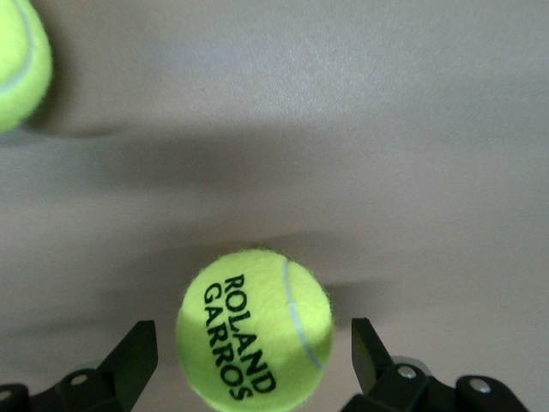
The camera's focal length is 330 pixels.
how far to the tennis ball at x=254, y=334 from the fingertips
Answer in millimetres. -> 48 millimetres
